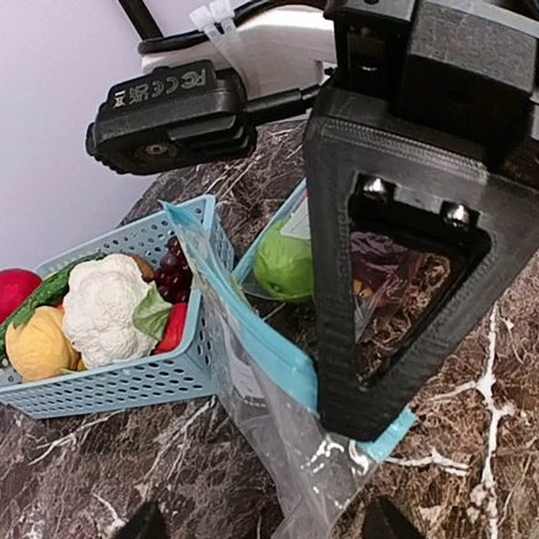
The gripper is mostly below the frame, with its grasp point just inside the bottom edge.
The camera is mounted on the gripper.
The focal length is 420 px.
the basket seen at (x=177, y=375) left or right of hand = left
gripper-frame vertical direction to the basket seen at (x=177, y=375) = down
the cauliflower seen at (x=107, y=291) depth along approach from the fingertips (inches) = 9
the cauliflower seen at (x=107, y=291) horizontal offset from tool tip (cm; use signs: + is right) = -12
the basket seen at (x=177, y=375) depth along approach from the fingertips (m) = 0.23
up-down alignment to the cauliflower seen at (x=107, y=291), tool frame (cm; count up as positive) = -4
